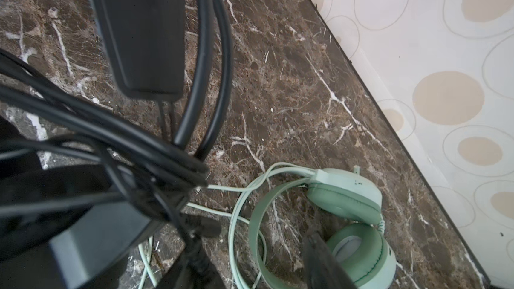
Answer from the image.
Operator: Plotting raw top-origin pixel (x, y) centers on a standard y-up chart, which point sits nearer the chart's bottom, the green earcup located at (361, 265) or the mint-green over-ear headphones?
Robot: the mint-green over-ear headphones
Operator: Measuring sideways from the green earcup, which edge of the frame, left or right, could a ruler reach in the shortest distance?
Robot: right
